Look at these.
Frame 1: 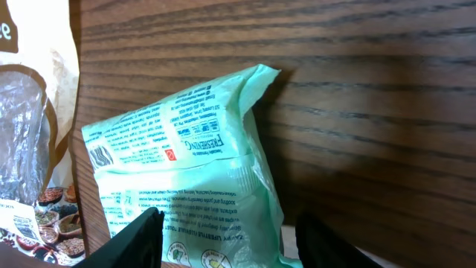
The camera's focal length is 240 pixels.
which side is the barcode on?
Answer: left
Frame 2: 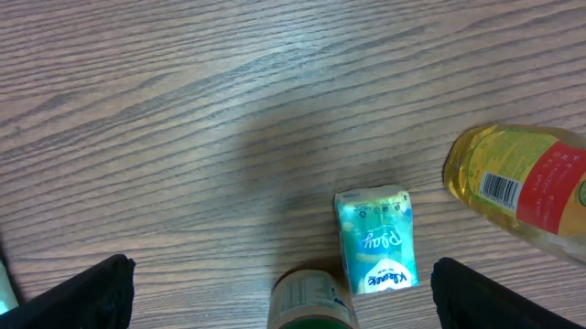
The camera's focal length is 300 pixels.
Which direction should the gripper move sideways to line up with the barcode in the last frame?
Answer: right
